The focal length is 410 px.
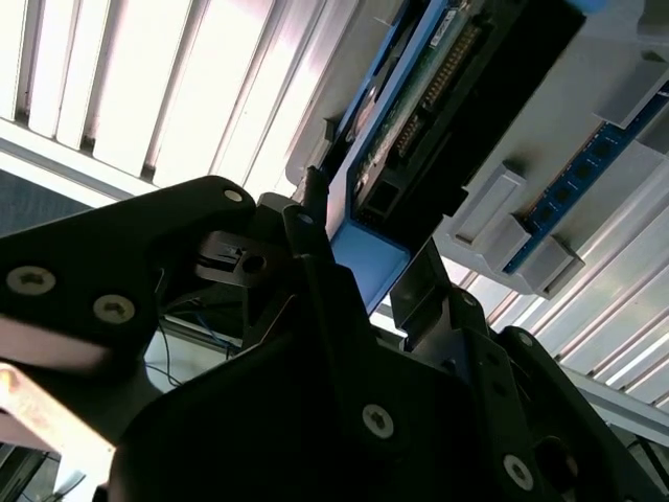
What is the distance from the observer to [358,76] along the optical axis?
0.23 meters

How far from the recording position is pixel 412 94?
0.367 feet

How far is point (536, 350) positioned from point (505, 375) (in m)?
0.03

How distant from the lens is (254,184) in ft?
0.90

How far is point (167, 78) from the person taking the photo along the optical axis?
9.46 inches

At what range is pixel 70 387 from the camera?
0.199ft

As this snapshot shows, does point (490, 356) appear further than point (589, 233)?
No

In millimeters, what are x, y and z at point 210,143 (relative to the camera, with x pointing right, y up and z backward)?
(-78, 66, -261)

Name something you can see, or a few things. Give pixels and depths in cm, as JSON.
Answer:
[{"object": "disk", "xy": [417, 94], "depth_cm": 10.6}]

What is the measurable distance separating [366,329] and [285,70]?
0.20 m

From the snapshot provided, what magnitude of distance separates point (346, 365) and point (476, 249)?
0.772 ft

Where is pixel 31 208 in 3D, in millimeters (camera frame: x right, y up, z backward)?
(-897, 119, -1218)

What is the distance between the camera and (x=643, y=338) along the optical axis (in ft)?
1.11

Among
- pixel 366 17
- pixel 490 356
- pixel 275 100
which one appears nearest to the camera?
pixel 490 356

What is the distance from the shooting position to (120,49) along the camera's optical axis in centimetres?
23.3

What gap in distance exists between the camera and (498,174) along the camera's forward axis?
0.834ft

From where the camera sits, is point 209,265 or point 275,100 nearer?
point 209,265
